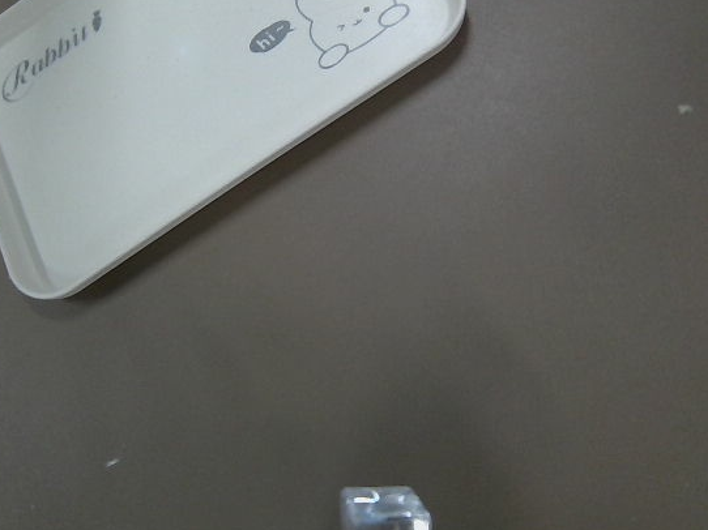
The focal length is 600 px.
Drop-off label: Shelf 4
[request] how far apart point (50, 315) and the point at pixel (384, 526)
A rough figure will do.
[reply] 26 cm
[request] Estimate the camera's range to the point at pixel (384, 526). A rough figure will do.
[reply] 17 cm
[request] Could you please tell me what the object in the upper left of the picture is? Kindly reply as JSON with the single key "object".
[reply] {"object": "tray"}
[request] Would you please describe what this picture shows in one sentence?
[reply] A white tray printed with the word "Rabbit" and a cartoon animal lies on a plain grey-brown surface, with part of a clear, shiny object at the bottom edge.
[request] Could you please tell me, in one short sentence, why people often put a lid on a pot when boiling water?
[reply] A lid keeps the heat in, so the water boils faster.
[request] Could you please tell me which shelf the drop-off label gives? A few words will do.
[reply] Shelf 4
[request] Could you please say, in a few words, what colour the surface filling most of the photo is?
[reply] Grey-brown
